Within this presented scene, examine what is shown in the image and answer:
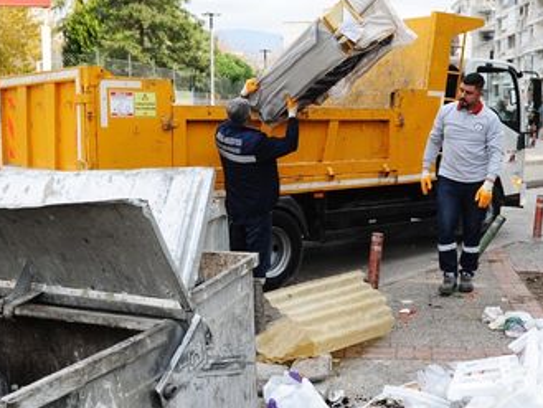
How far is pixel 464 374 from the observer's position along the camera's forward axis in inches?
170

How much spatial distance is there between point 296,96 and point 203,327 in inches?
164

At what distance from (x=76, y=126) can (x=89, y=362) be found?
451 cm

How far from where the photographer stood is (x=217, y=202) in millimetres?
6663

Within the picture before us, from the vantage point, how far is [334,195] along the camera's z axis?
7.98 metres

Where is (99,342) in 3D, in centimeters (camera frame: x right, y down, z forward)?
(-67, 54, 304)

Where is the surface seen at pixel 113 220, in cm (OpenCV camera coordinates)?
(-53, 6, 263)

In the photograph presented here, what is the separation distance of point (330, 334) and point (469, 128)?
2574 mm

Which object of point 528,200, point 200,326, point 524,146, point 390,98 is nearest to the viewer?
point 200,326

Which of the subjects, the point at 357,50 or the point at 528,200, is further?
the point at 528,200

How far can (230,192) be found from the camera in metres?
6.40

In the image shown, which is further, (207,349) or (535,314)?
(535,314)

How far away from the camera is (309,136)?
24.4ft

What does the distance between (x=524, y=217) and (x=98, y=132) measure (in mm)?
8502

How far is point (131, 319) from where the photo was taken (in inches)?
111

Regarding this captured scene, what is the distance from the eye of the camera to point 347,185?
7.88m

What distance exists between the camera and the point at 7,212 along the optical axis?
2.84 metres

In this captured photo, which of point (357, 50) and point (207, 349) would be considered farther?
point (357, 50)

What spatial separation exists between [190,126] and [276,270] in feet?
5.50

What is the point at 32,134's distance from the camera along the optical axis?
7.44 meters

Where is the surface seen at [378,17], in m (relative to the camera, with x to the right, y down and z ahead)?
(0.91, -1.58, 6.57)

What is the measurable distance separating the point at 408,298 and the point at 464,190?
42.5 inches

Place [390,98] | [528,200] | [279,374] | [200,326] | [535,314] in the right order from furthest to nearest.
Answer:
[528,200]
[390,98]
[535,314]
[279,374]
[200,326]
